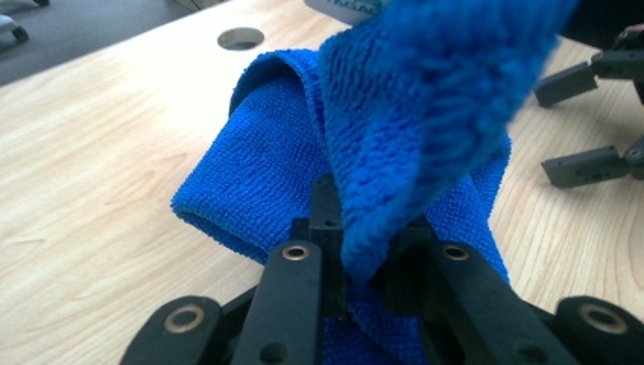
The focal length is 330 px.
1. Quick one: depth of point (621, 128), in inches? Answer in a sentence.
The camera is 10.8 inches from point (621, 128).
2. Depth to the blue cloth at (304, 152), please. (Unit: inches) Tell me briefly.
4.6 inches from the camera.
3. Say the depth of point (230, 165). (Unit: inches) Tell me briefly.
Approximately 4.3 inches.
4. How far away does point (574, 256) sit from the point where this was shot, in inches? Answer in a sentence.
I'd estimate 7.8 inches.
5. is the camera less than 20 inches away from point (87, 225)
yes
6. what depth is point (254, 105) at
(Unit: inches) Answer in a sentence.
It's 5.2 inches away.
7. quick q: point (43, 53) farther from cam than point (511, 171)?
yes
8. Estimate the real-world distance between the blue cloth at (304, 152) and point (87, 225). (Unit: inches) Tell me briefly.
Just about 6.7 inches.
